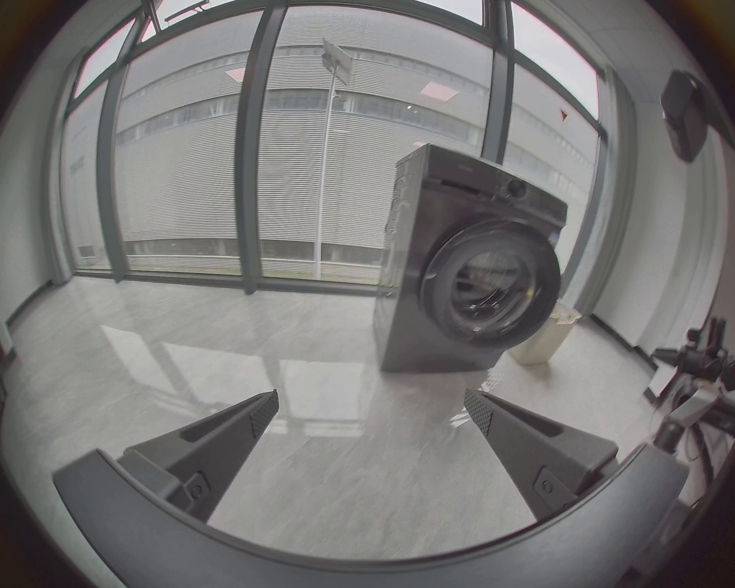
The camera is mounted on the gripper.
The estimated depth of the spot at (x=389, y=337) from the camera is 27.4 in.
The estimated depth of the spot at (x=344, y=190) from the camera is 43.4 in.
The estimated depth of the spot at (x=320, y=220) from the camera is 46.4 in.
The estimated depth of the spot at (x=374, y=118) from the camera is 35.5 in.
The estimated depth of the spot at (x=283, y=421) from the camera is 22.1 in.
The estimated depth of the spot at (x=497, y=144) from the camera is 34.9 in.
